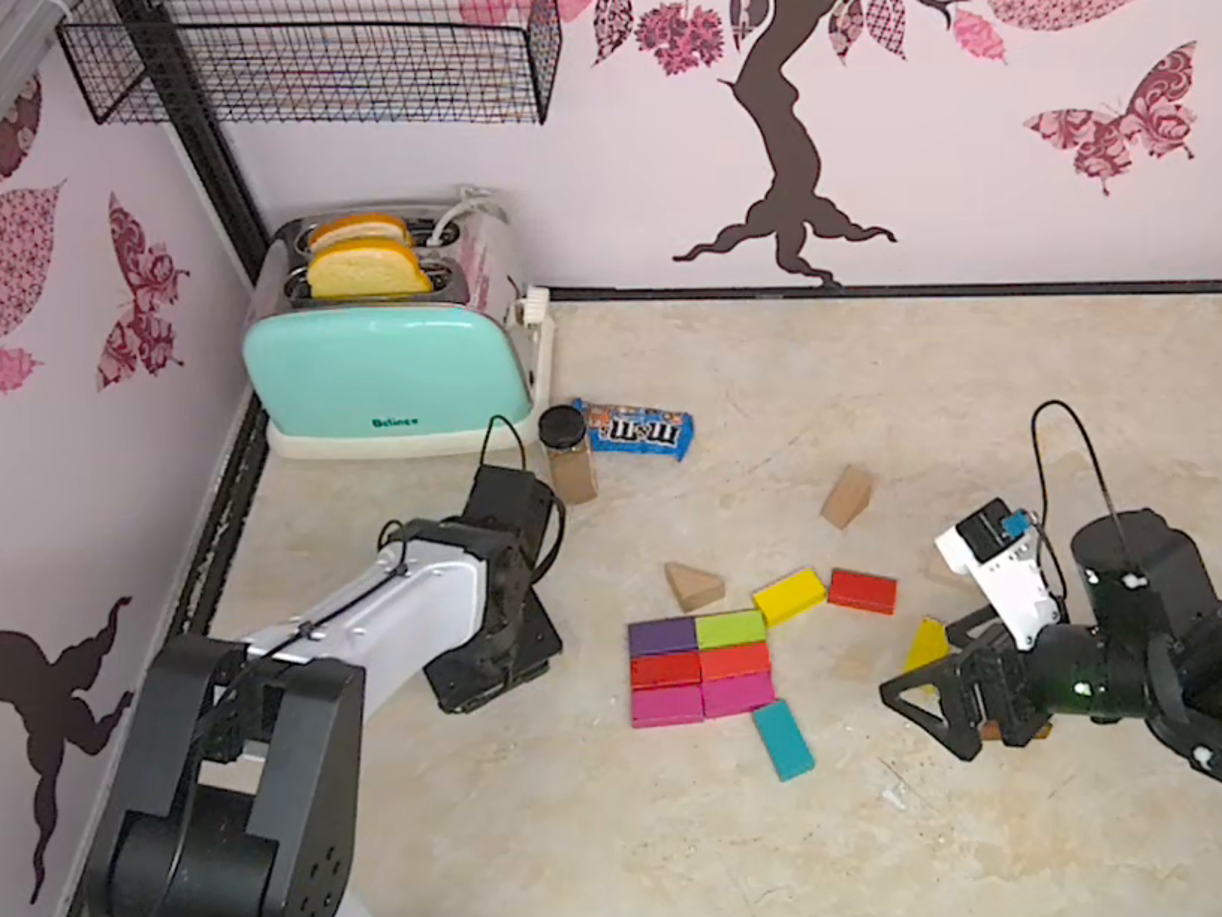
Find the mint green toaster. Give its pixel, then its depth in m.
(388, 323), 0.970 m
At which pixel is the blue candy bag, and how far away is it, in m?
(621, 428), 1.100 m
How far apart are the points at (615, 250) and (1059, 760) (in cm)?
71.8
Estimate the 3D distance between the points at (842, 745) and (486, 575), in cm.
38.0
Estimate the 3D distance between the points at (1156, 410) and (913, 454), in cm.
26.5
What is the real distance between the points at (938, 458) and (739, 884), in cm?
45.2
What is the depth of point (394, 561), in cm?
64.0
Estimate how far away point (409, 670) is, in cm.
59.0
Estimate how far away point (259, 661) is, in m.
0.492
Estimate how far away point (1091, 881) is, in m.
0.837
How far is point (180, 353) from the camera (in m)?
1.069
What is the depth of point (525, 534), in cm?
78.7
